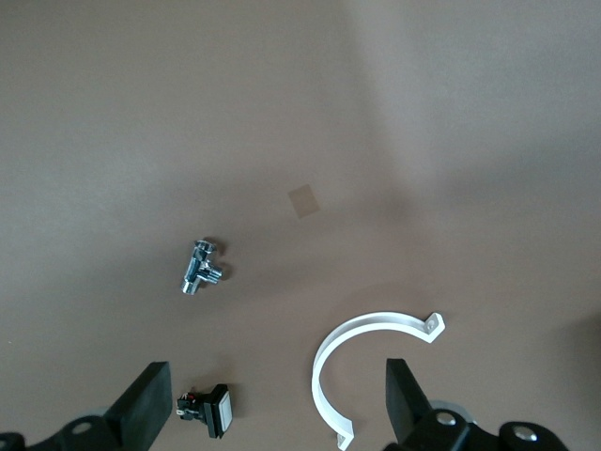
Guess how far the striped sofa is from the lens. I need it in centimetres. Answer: no striped sofa visible
